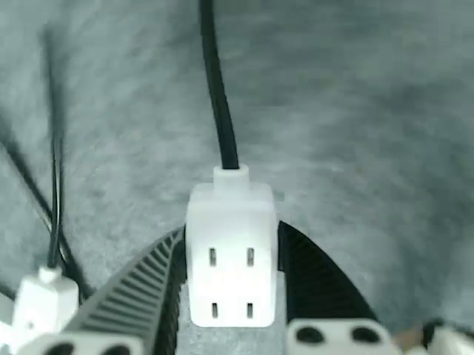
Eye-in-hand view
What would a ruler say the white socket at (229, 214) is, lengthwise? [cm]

5.6 cm

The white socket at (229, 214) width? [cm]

3.1 cm

